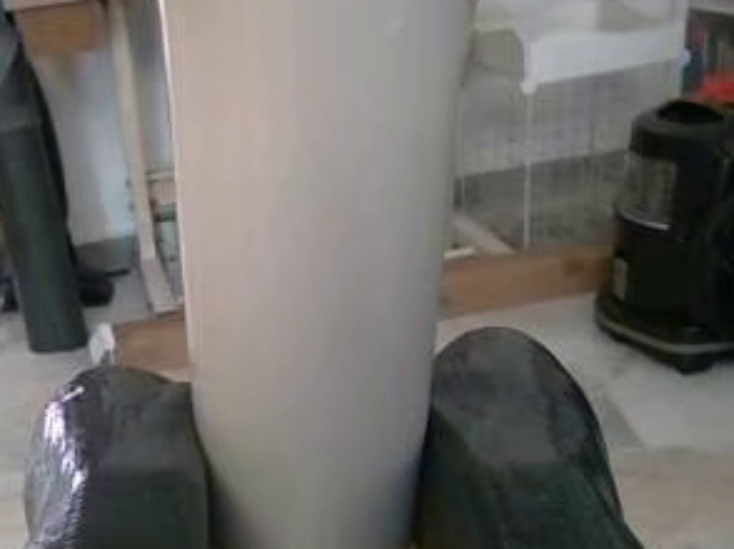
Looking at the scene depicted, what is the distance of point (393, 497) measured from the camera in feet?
0.278

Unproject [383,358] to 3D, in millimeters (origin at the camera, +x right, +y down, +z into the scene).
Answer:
(1, 6, 78)

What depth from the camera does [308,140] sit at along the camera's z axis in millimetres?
69

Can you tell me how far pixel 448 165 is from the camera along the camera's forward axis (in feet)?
0.256

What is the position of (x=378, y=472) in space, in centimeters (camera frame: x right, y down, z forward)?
(0.1, 1.6, 8.2)

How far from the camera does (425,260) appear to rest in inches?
3.07

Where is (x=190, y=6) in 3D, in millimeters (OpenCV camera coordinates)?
(-12, -18, 68)

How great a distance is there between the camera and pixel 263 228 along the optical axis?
0.237 feet

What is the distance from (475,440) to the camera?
0.287 feet

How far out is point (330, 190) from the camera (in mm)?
71

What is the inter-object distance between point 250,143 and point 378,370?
0.066 feet

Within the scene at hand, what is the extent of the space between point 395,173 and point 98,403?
36mm

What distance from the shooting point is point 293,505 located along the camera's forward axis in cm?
8.1

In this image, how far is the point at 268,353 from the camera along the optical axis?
76 millimetres
